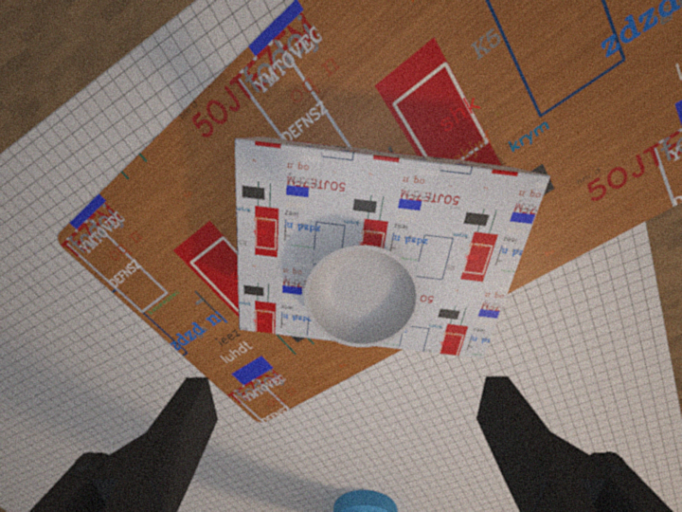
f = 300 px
Operator: what depth is the bowl @ 362,296 at
Report lengths in metres. Leave out the unit.
Robot: 0.220
Operator: need distance the box @ 392,211 to the spot at 147,131
Report lengths in metres. Leave out the unit.
Robot: 0.210
Operator: Which one is closer to the lens, the spot at 565,169 or the box @ 392,211, in this image?
Robot: box @ 392,211
Operator: Give me the depth of the spot at 88,188. Report lengths in metres. Leave out the unit.
Robot: 0.266
Operator: Seen from the camera, which is farther off, the spot at 364,0 or the spot at 643,274?
Robot: spot at 643,274
Operator: Need depth of the spot at 147,131 from the camera. Report lengths in metres. Leave out the unit.
Robot: 0.246
Operator: Depth-wise, which is further back, the spot at 309,239 or the spot at 176,246?
Robot: spot at 176,246
Operator: What's the distance between the bowl @ 362,296 and the spot at 364,0? Report lengths in metres. Leave out the unit.
Robot: 0.203
